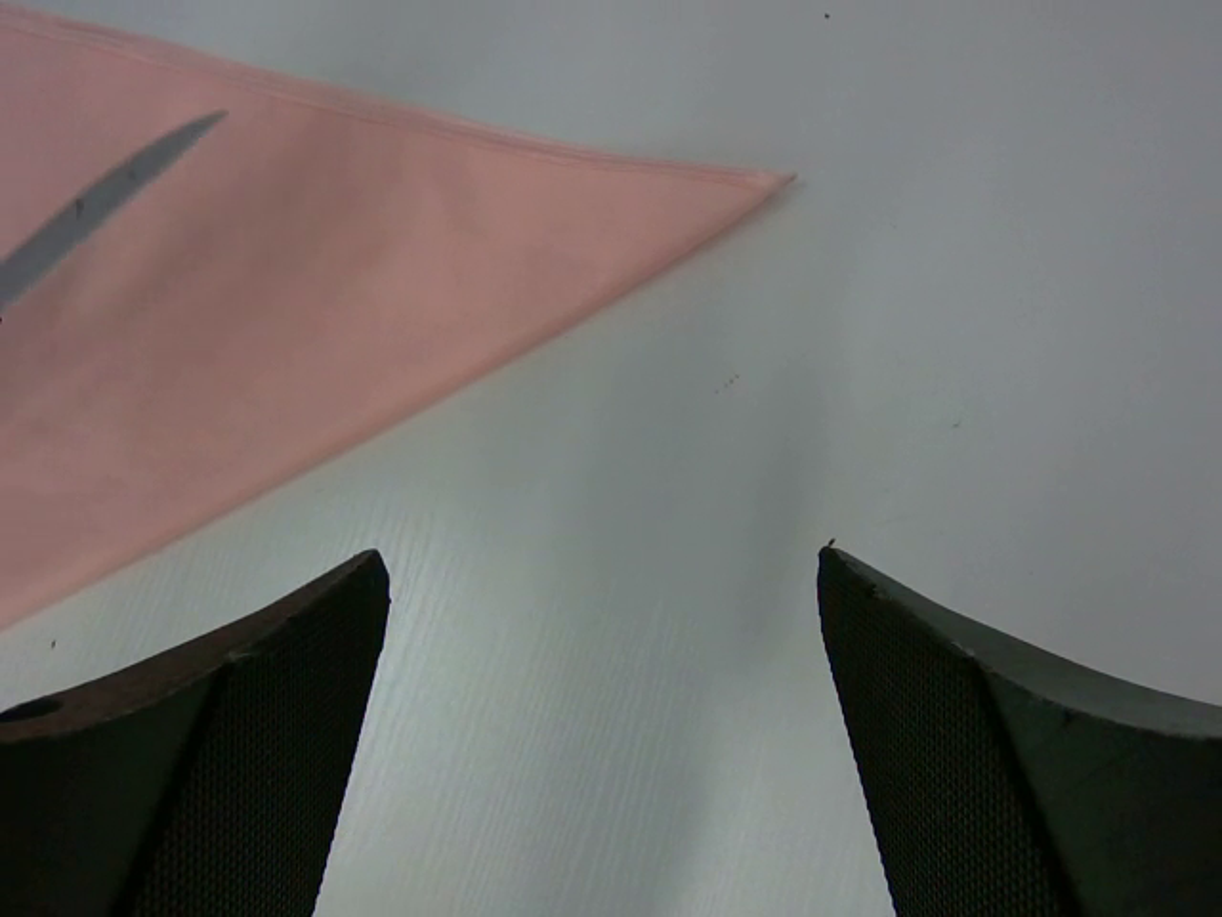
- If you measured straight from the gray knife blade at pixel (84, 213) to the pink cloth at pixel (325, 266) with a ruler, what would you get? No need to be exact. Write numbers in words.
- Fourteen centimetres.
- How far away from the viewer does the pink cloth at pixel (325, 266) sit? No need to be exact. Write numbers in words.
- Thirty-seven centimetres.
